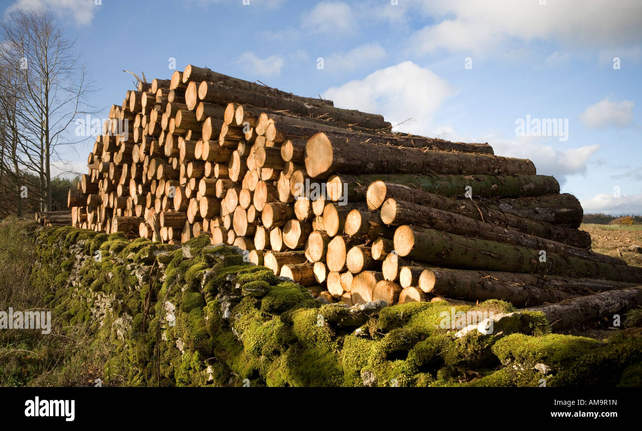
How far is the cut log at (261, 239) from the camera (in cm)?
636.7
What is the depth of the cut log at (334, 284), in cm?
531.6
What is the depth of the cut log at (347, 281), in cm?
511.7
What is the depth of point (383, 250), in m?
4.719
